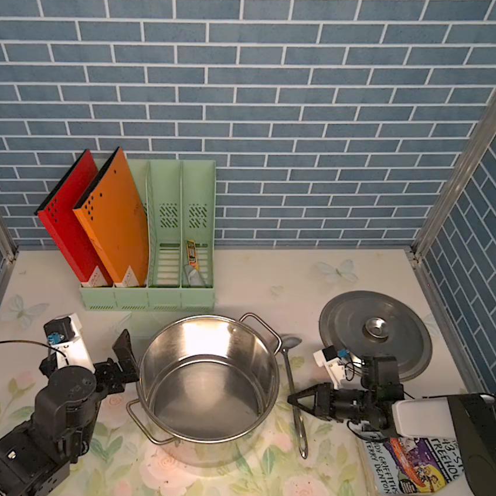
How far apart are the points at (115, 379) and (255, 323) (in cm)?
33.2
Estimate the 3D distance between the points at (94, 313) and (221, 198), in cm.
44.3
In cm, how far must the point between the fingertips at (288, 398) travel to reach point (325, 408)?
10.8
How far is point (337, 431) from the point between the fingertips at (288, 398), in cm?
12.1
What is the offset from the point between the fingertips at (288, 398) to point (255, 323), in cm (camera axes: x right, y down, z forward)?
-7.5, -16.3, -4.6
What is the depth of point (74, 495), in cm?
81.9
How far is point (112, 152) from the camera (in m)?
1.002
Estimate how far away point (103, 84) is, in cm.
90.7
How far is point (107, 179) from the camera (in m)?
0.929
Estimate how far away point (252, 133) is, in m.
0.992
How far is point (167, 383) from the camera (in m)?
0.952
